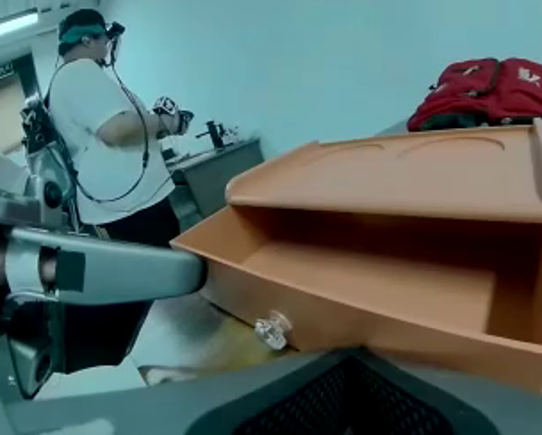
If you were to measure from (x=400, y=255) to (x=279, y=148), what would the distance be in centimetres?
129.9

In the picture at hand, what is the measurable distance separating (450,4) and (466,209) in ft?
2.938

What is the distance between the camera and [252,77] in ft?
4.272

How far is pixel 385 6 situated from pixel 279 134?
30.45 inches

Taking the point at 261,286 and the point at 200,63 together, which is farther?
the point at 200,63

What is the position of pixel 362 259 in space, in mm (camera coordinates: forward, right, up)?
(176, 62, -29)

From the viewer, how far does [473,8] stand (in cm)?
52.0

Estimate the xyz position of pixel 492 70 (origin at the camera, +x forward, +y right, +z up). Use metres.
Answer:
(0.415, 0.461, 0.339)

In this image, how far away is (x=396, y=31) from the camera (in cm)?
73.1

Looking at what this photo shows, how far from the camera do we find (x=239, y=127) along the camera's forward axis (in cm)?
154.4

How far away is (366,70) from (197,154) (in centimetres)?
123.9

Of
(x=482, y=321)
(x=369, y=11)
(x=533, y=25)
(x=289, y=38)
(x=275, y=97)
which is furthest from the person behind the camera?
(x=275, y=97)

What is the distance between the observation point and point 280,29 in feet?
3.474

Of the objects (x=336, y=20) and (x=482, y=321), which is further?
(x=336, y=20)

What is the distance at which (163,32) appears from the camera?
168.9cm

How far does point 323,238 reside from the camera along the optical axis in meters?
0.229

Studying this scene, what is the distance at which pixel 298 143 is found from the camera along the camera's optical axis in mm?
1291

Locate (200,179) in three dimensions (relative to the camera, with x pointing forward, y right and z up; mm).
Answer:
(1319, -336, 180)

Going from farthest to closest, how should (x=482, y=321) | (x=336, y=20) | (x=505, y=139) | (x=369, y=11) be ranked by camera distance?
1. (x=336, y=20)
2. (x=369, y=11)
3. (x=505, y=139)
4. (x=482, y=321)

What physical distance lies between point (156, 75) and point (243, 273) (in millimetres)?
2309

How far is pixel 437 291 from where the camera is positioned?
12.9 centimetres

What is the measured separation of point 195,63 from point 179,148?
68.2 centimetres

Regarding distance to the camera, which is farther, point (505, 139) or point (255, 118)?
point (255, 118)
